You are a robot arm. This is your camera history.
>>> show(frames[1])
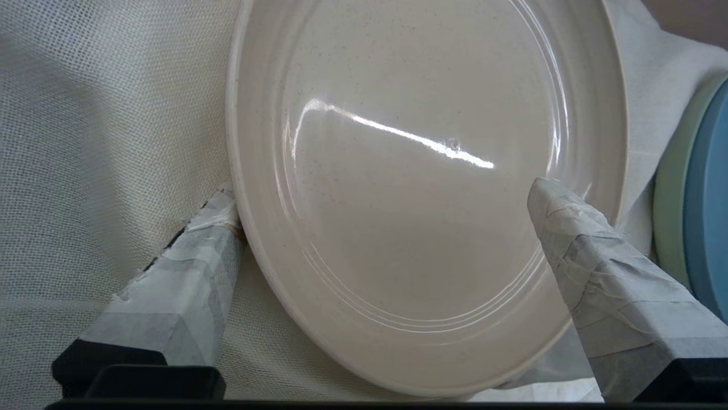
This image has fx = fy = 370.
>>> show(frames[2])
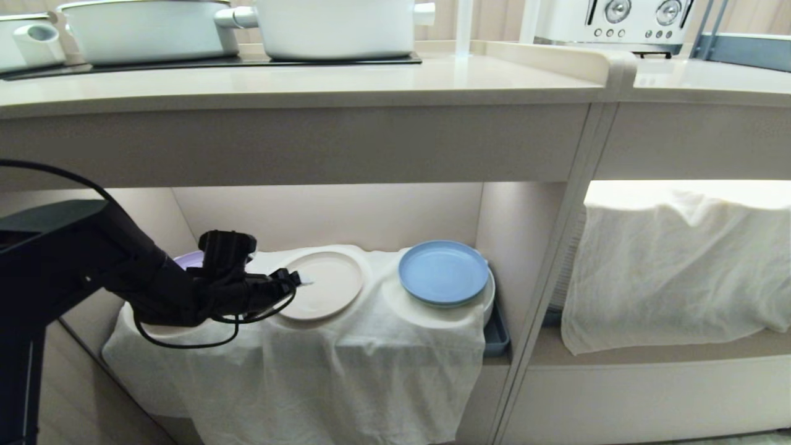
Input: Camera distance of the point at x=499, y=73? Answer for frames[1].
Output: Depth: 158 millimeters.
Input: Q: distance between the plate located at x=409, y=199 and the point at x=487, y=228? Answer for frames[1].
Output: Straight line: 45 millimeters.
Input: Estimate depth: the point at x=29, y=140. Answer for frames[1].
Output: Looks like 95 millimeters.
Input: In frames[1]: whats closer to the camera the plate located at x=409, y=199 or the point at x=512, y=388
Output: That's the plate located at x=409, y=199.
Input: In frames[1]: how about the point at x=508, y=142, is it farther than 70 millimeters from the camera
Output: yes
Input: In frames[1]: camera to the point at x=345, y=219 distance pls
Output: I'd estimate 130 millimeters.
